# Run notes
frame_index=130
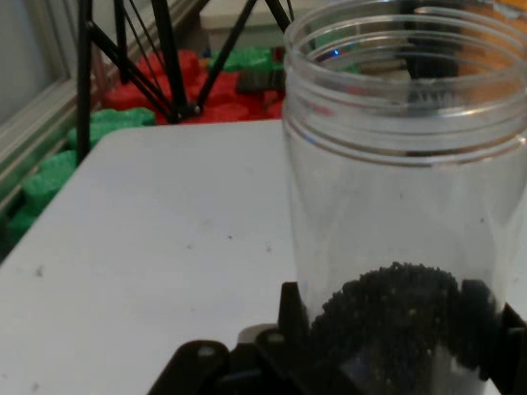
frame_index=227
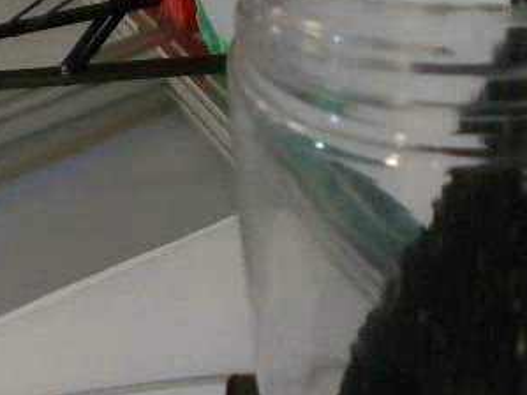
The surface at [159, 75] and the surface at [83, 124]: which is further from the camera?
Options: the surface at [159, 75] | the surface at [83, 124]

the surface at [83, 124]

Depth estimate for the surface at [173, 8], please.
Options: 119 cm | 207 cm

119 cm

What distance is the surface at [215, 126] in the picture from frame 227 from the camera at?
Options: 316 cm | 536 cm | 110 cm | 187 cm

110 cm

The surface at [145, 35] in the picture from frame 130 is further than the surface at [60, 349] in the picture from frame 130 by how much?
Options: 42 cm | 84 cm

84 cm

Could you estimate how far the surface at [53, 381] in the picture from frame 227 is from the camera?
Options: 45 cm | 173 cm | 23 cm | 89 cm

89 cm

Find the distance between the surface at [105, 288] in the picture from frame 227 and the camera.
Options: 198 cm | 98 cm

98 cm

